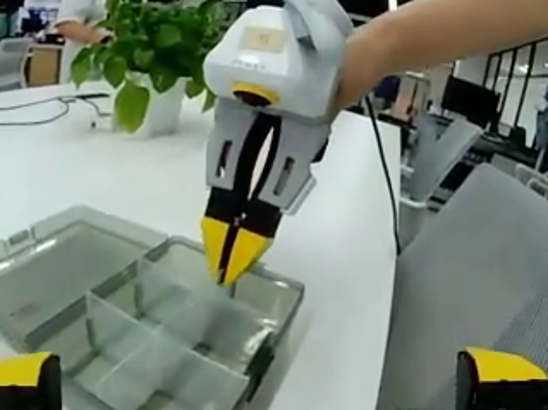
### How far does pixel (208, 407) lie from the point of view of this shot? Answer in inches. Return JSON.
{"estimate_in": 7.6}

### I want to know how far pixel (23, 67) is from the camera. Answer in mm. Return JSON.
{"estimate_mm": 2298}

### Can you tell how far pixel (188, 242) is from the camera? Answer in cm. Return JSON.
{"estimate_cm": 28.5}

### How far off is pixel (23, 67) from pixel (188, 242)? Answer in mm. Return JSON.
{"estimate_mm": 3059}

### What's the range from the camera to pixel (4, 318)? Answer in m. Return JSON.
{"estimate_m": 0.174}

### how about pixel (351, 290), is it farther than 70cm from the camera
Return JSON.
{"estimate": false}

